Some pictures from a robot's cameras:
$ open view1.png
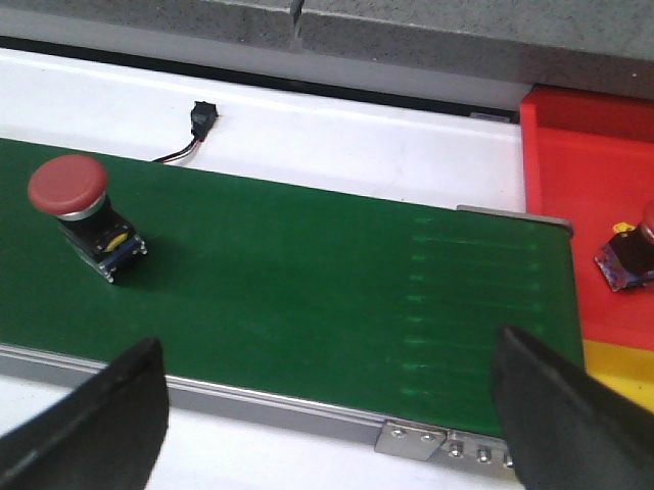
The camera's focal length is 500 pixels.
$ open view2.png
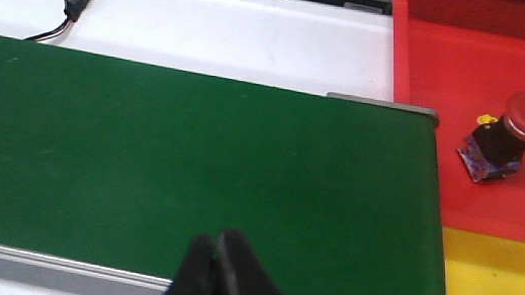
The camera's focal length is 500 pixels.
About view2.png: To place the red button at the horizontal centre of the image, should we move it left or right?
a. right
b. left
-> b. left
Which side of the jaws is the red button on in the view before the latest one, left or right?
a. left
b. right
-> a. left
